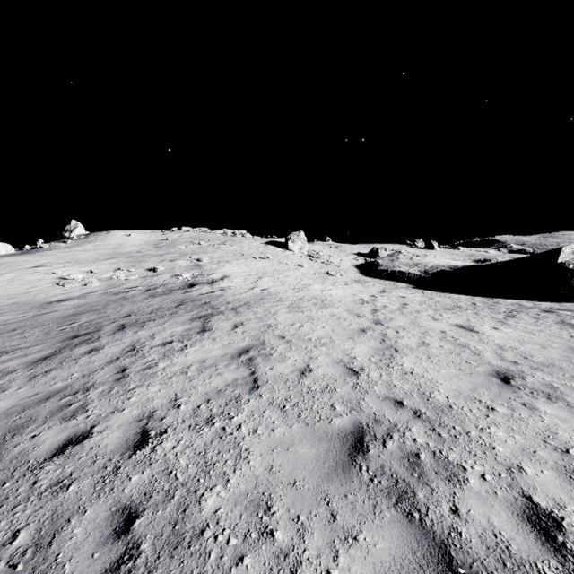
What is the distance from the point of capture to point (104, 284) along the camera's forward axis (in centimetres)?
1942

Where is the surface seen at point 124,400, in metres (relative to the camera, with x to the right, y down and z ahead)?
(-2.99, 2.09, 5.28)

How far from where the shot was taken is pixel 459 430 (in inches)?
163

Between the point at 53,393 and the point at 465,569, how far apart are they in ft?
22.9

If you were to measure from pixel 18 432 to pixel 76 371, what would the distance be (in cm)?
215

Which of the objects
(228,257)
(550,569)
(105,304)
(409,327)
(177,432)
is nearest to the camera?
(550,569)

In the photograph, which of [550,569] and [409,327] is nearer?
[550,569]

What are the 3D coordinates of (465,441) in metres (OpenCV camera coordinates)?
(2.43, 2.11, 3.92)

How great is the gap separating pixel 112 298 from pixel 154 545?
15.6m

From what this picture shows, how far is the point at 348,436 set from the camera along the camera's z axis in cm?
414

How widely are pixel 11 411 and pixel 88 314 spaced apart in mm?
7713

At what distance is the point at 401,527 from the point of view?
2760mm

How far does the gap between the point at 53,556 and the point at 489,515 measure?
165 inches

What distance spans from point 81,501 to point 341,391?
13.2ft

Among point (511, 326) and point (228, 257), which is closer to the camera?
point (511, 326)

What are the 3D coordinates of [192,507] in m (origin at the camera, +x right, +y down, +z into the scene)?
(-1.02, 2.37, 3.09)

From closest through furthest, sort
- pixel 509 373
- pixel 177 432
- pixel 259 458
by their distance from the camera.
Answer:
pixel 259 458
pixel 177 432
pixel 509 373

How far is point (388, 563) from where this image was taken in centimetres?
245

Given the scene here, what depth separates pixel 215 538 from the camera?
2.74 meters

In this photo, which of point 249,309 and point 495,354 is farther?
point 249,309

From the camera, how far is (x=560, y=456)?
361 centimetres

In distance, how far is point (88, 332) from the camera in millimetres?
9547

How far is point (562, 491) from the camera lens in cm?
309
